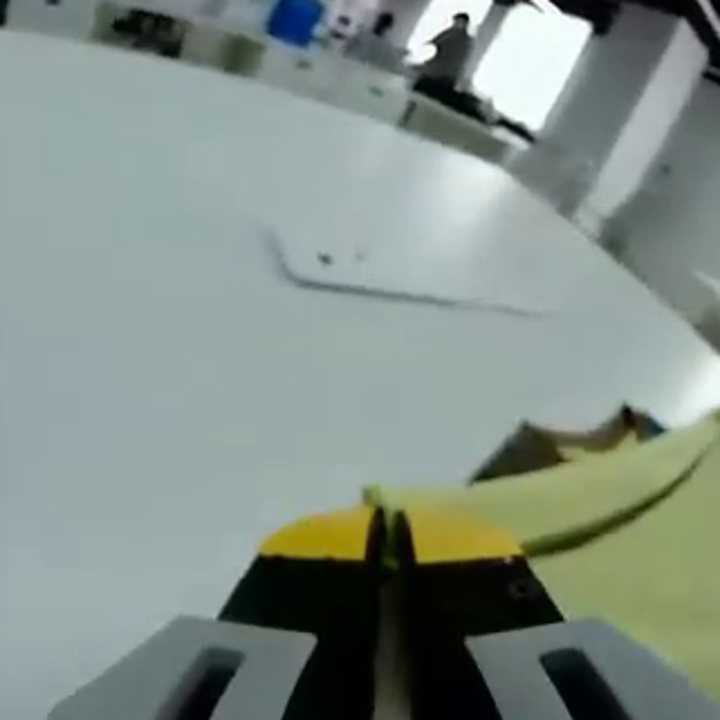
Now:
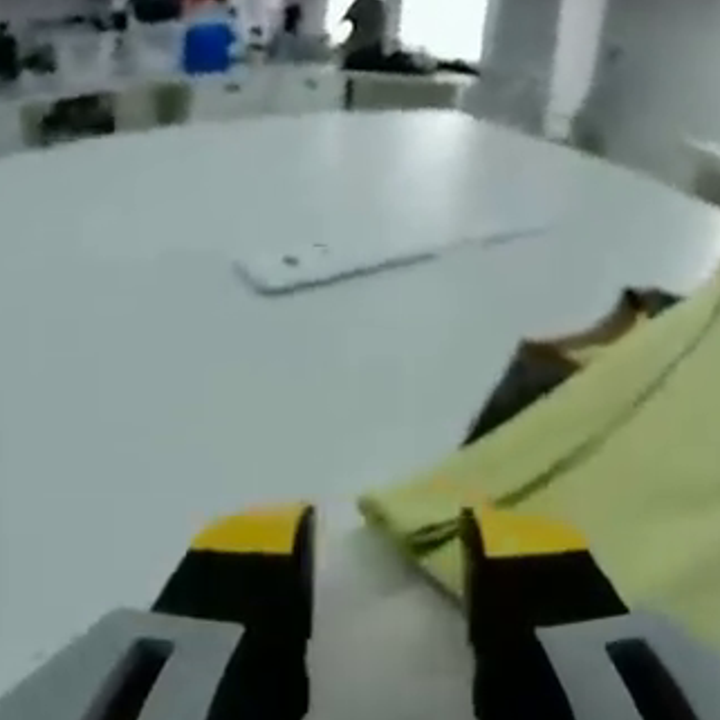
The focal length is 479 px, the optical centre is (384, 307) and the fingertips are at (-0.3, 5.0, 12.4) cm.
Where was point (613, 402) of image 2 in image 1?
[588, 504]
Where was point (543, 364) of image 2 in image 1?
[536, 449]
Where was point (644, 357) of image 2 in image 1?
[625, 474]
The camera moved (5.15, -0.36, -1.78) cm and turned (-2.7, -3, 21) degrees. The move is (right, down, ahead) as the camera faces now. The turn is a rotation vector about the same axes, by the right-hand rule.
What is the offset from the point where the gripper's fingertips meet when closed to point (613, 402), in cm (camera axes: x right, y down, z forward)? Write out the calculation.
In image 1: (588, 504)
Lens distortion: too large to triangulate
Depth ≈ 21.3 cm
Right of the camera ≈ 11.3 cm
Down from the camera ≈ 4.7 cm
Offset = (right, down, depth) - fingertips = (11.3, 4.7, 21.3) - (-0.3, 5.0, 12.4) = (11.6, -0.3, 8.9) cm
Between the fingers? no
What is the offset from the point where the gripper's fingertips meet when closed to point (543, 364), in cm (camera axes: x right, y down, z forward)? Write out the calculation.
In image 1: (536, 449)
Lens distortion: too large to triangulate
Depth ≈ 23.9 cm
Right of the camera ≈ 8.3 cm
Down from the camera ≈ 3.0 cm
Offset = (right, down, depth) - fingertips = (8.3, 3.0, 23.9) - (-0.3, 5.0, 12.4) = (8.6, -2.0, 11.5) cm
Between the fingers? no
